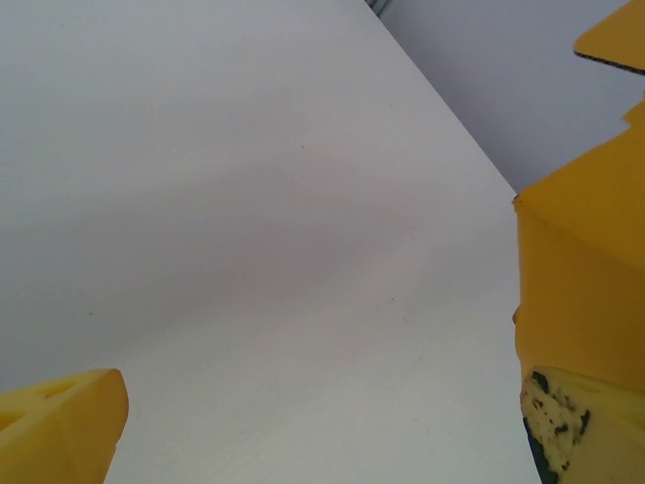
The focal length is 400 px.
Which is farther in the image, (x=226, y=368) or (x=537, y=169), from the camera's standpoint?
(x=537, y=169)

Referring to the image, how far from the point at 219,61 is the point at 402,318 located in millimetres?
312

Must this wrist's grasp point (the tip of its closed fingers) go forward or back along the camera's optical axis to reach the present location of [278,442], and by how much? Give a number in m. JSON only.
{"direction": "forward", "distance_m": 0.154}

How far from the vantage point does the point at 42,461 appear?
6.8 centimetres

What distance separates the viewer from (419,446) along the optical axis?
299 mm

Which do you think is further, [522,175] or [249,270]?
[522,175]

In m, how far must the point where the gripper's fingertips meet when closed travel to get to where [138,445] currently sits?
0.17

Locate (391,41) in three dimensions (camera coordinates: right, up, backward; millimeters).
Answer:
(122, 336, -660)

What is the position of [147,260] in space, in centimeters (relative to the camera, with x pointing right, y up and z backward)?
(-11.4, -1.2, -26.1)

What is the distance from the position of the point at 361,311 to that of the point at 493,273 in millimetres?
219

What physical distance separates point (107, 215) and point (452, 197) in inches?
15.72

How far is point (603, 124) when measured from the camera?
1.763ft

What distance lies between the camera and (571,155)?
57.2 centimetres

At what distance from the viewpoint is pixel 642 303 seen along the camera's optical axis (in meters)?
0.11

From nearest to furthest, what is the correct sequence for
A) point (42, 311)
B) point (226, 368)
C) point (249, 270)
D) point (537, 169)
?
point (42, 311) → point (226, 368) → point (249, 270) → point (537, 169)

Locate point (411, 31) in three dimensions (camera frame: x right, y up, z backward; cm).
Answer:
(16.3, 36.8, -68.8)

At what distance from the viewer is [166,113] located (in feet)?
1.09

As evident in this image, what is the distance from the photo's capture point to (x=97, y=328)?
0.743ft

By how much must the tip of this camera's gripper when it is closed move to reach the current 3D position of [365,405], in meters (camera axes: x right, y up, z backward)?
(0.032, -0.087, -0.199)

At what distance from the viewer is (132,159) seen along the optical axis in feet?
0.96

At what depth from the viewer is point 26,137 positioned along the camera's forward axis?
0.26 meters

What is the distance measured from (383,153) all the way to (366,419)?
30.3 cm

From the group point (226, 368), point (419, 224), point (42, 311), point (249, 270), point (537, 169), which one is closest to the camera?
point (42, 311)

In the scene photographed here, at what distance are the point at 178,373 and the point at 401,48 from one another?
24.88 inches

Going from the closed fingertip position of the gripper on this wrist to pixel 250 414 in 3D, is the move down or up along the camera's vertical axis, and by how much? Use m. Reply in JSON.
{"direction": "down", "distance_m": 0.074}

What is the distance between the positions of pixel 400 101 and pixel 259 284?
0.39 m

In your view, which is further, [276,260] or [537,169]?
[537,169]
